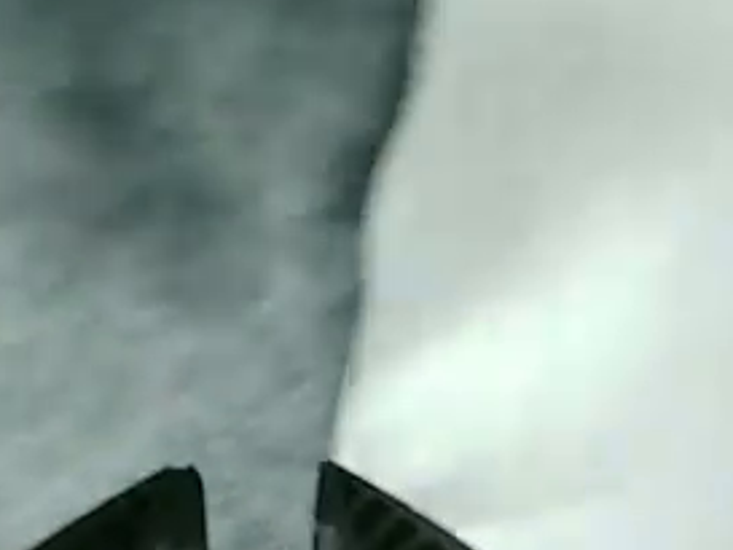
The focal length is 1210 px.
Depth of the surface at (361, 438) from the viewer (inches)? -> Roughly 5.9 inches from the viewpoint.
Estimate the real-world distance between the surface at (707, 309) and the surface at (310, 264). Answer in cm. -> About 4.8 centimeters.
